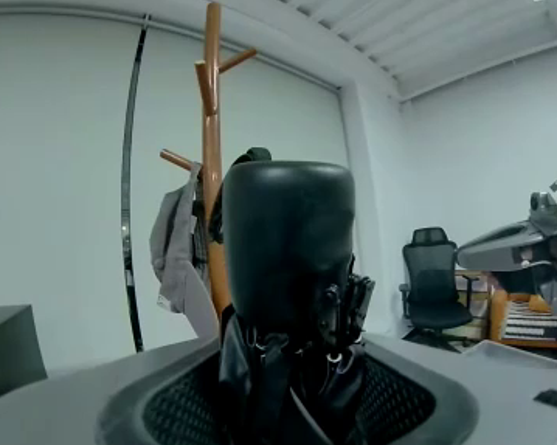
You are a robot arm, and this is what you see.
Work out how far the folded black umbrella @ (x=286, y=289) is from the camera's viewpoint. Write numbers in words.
Nine centimetres.

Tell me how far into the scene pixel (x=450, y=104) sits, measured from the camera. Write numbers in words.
One hundred eighty-nine centimetres.

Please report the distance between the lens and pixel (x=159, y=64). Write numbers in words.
One hundred seven centimetres.

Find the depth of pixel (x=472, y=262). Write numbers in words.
Twenty-two centimetres.

